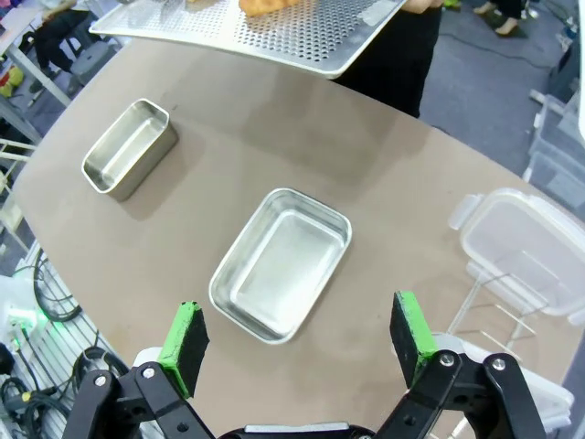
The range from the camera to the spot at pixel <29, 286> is 0.674 m.
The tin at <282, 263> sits 0.466 m from the camera.
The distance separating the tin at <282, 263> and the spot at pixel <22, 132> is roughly 2.326 m.
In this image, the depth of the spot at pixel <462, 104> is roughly 1.478 m.
